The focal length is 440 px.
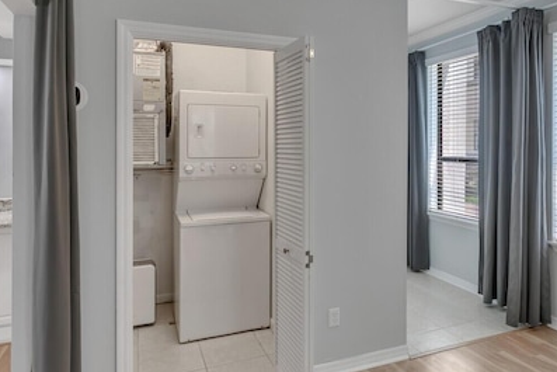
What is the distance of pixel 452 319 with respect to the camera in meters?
3.63

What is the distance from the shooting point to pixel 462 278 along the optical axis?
4433mm

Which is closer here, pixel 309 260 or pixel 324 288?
pixel 309 260

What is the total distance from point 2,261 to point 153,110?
5.04 ft

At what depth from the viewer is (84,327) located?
92.8 inches

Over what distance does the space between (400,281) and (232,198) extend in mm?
1518

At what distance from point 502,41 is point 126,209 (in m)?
3.17

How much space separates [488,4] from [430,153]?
193 cm

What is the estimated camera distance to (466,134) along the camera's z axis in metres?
4.37

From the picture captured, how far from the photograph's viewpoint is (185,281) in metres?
3.37

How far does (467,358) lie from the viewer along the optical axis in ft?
9.75

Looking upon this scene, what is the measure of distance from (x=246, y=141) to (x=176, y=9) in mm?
1319

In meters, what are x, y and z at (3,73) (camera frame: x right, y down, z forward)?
(-2.17, -0.90, 3.67)

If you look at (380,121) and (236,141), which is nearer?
(380,121)

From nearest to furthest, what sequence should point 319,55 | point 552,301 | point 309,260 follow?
point 309,260, point 319,55, point 552,301

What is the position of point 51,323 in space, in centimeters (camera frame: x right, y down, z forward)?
(-97, 58, 205)

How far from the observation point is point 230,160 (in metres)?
3.51

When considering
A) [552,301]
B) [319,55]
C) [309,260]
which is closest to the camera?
[309,260]

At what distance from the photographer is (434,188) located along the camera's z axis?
4879mm

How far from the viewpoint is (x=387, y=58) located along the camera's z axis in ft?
9.26

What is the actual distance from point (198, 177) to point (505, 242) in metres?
2.55

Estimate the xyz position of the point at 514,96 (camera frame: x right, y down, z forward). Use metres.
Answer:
(1.92, -0.73, 3.40)
